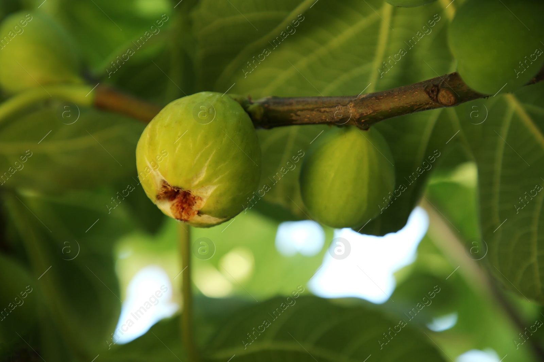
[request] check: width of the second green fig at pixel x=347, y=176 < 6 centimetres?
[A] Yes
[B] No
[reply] A
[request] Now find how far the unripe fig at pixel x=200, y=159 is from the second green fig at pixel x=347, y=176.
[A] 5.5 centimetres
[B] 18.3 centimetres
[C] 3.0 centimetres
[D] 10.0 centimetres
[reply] A
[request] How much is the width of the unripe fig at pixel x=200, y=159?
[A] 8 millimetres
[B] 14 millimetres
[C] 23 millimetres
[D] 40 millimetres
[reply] D
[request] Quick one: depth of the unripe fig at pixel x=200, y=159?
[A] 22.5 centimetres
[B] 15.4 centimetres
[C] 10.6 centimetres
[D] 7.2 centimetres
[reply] A
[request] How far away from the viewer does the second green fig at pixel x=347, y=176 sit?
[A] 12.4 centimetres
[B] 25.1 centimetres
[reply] B
